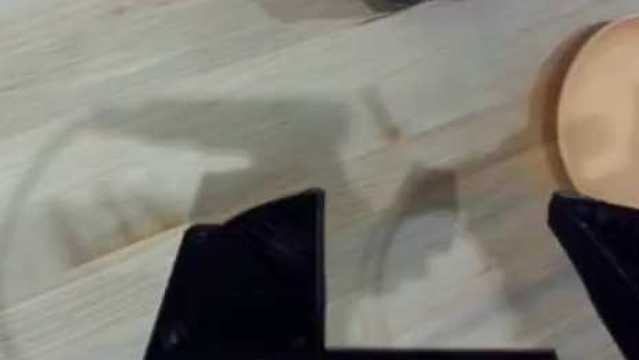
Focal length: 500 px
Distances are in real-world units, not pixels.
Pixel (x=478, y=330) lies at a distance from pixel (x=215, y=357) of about 12.6in.
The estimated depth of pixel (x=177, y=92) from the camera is 13.3in.
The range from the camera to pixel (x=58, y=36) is 12.7in.
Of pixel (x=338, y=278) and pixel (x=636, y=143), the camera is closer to pixel (x=338, y=278).
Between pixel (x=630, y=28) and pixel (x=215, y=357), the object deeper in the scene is pixel (x=630, y=28).
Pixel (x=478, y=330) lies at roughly 15.2in from the camera.
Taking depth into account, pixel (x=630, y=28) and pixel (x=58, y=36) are 16.8in apart.
